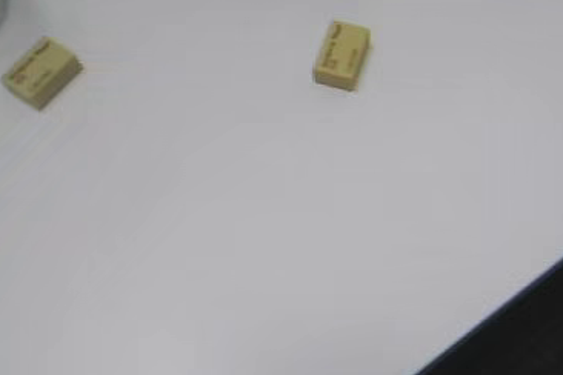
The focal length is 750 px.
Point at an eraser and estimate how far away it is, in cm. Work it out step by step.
Position in the image: (39, 76)
Edge pixels: (20, 95), (67, 49)
Span in the image = √((67 - 20)² + (95 - 49)²) = 66 px
Actual span ≈ 3.2 cm
Depth = focal length × actual span / span in the image = 750 × 3.2 / 66 = 36.4 cm
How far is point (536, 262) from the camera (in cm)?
35.1
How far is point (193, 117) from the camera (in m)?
0.376
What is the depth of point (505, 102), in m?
0.387
